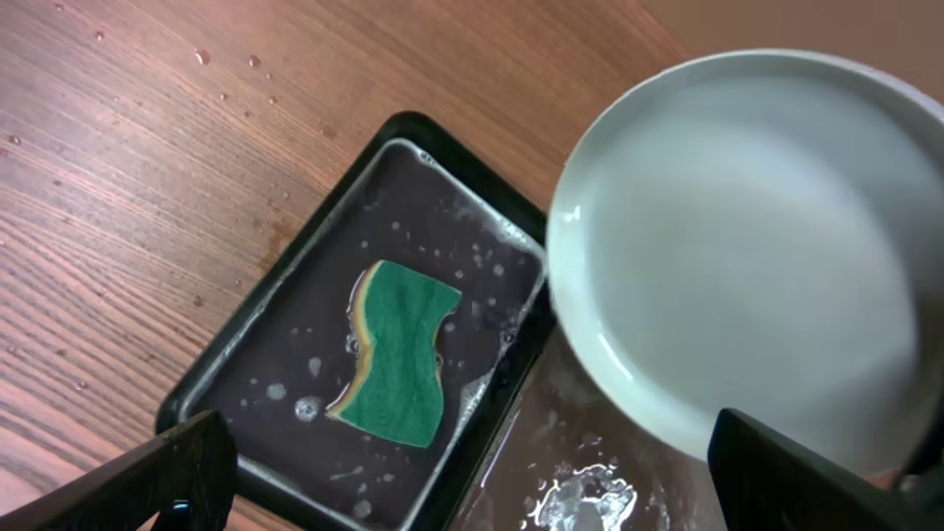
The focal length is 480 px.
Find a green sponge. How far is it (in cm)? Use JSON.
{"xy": [398, 351], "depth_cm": 35.3}
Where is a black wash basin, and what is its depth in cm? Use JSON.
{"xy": [236, 368], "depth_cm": 30.9}
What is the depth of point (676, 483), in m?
0.439
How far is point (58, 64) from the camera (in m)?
0.296
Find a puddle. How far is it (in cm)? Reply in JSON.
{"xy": [581, 494], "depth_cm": 39.8}
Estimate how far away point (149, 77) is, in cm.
31.6
